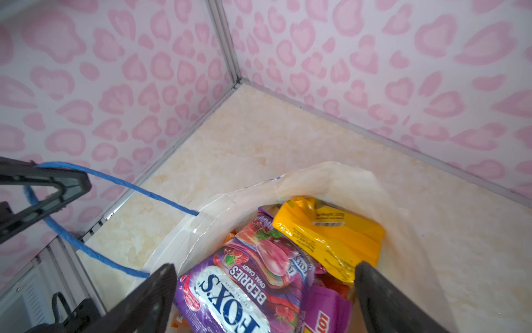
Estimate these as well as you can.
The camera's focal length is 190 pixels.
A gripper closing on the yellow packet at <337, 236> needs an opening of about 7.3 cm.
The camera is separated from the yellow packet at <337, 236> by 22.6 cm.
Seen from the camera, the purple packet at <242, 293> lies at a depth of 20.0 cm.
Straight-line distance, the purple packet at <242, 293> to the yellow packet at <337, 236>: 12.4 cm.
